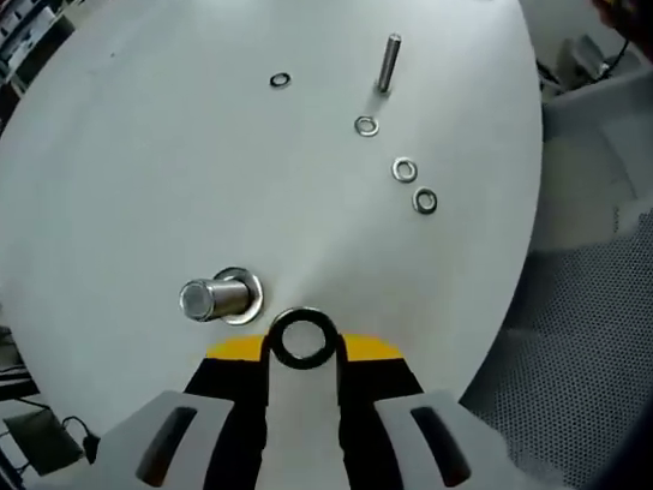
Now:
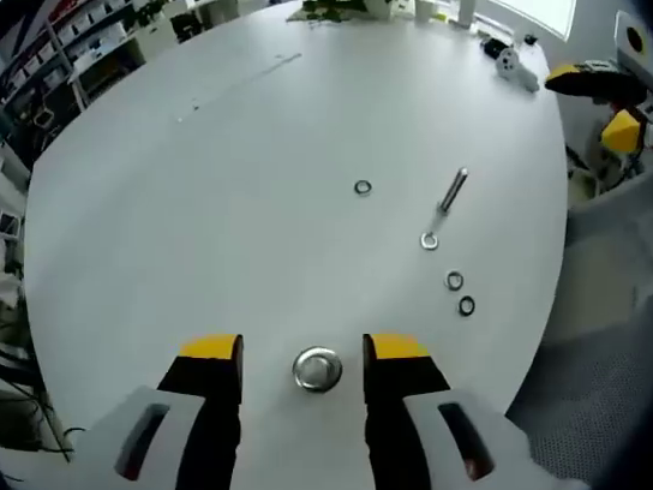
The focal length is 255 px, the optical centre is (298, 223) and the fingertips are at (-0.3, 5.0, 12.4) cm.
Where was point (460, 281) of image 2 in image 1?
[413, 171]
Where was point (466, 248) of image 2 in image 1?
[414, 131]
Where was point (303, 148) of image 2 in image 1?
[216, 58]
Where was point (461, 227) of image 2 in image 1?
[405, 107]
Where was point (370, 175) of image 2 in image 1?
[288, 67]
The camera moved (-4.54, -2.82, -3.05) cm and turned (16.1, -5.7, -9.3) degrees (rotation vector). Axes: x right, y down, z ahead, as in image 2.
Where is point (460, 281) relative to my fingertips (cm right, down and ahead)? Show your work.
Same point in image 1: (413, 171)
Lens distortion: too large to triangulate
Depth ≈ 20.0 cm
Right of the camera ≈ 15.2 cm
Down from the camera ≈ 5.4 cm
Offset = (right, down, depth) − fingertips = (15.2, 5.4, 20.0) − (-0.3, 5.0, 12.4) = (15.5, 0.4, 7.6) cm
Would closing now pinch that exact spot? no
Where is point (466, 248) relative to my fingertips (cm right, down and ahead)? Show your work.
Same point in image 1: (414, 131)
Lens distortion: too large to triangulate
Depth ≈ 21.5 cm
Right of the camera ≈ 16.8 cm
Down from the camera ≈ 2.4 cm
Offset = (right, down, depth) − fingertips = (16.8, 2.4, 21.5) − (-0.3, 5.0, 12.4) = (17.1, -2.6, 9.1) cm
Would closing now pinch that exact spot? no
